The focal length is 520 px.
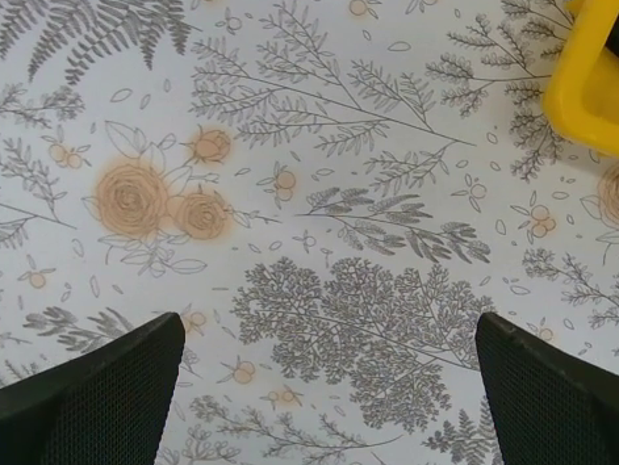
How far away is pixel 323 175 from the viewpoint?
0.941 feet

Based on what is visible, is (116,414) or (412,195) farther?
(412,195)

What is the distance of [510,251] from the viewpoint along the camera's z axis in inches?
11.25

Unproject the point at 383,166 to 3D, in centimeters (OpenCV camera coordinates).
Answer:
(4.0, -3.6, 28.3)

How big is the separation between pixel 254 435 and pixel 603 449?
27.1 centimetres

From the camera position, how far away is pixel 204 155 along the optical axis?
290mm

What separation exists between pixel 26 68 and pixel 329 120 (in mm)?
167

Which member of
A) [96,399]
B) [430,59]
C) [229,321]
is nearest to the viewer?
[96,399]

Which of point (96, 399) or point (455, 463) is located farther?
point (455, 463)

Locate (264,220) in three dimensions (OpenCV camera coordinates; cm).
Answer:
(-2.5, -0.7, 29.4)

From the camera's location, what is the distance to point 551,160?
276 millimetres

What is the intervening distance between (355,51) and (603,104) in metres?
0.132

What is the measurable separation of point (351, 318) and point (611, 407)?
22.5 cm

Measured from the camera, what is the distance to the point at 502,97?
27.3cm

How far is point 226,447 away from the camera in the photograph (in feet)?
1.050

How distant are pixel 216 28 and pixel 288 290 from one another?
147mm

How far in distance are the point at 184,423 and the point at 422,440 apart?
148 millimetres

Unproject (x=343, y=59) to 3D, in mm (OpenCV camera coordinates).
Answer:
(18, -91, 276)

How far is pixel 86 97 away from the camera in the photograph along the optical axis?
0.950 feet

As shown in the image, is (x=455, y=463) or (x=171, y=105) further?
(x=455, y=463)

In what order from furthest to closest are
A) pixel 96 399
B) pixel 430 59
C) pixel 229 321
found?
pixel 229 321 > pixel 430 59 > pixel 96 399

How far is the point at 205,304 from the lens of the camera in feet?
1.000

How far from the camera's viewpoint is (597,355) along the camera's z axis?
29.2cm
